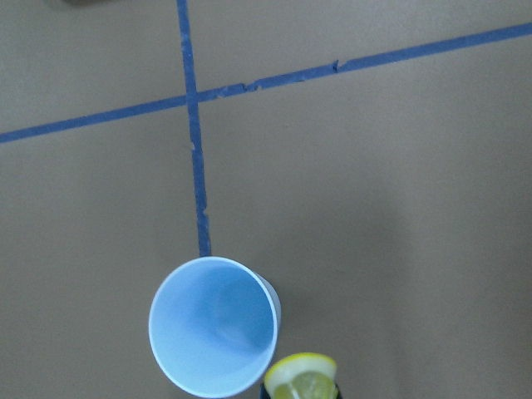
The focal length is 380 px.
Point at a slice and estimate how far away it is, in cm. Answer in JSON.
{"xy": [301, 375], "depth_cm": 14.3}
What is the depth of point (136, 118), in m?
0.351
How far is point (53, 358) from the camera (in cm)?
32.6
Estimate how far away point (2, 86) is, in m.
0.387
